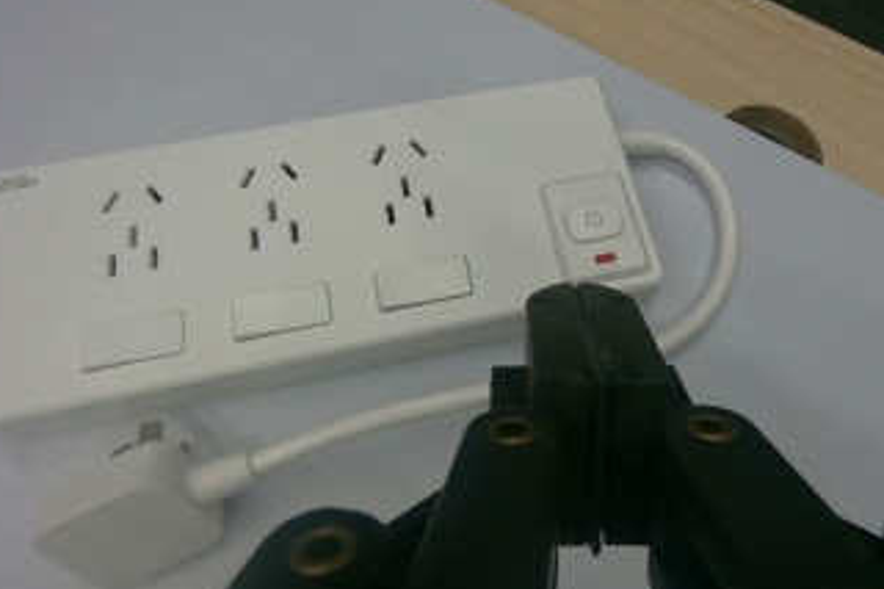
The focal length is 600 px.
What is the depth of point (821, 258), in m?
0.225
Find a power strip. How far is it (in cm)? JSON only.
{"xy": [203, 269], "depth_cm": 19.0}
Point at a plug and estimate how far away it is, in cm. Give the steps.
Pixel: (125, 524)
Edge pixels: (62, 565), (186, 477)
Span in the image = √((186 - 62)² + (565 - 477)²) = 152 px
Physical span ≈ 3.9 cm
Distance = focal length × physical span / span in the image = 600 × 3.9 / 152 = 15.4 cm
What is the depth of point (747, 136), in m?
0.244
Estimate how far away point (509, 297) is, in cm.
19.1
